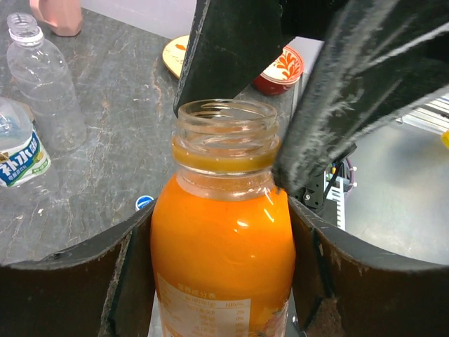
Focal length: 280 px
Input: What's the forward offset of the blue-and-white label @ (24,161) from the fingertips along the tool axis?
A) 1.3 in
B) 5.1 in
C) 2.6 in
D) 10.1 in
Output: B
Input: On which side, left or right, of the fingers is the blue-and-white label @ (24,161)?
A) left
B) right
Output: A
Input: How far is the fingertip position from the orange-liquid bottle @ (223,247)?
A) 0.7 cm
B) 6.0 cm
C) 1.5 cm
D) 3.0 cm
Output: B
